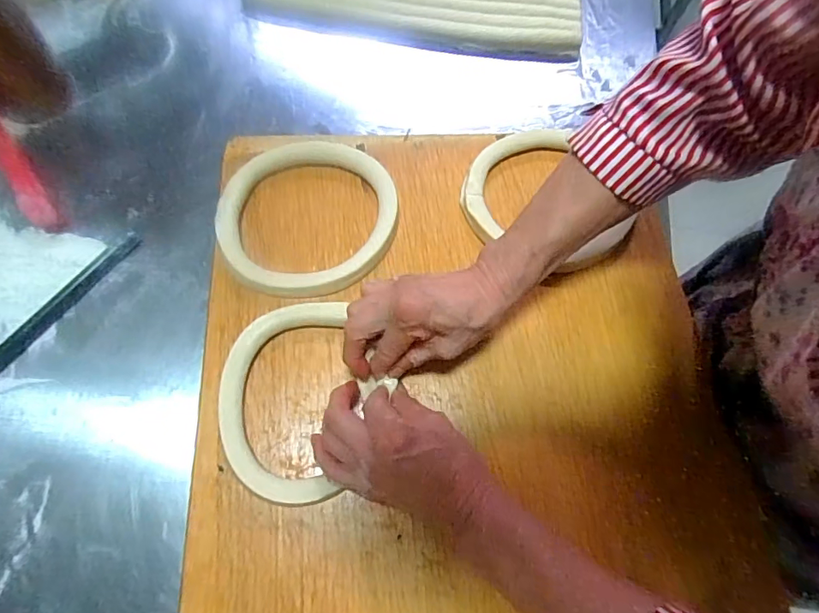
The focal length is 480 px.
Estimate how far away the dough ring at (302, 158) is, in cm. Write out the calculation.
Edge pixels: (214, 219), (398, 219)
True span ≈ 17.3 cm
Apparent span = 398 - 214 = 184 px
Distance from the camera = focal length * true span / apparent span = 480 * 17.3 / 184 = 45.1 cm
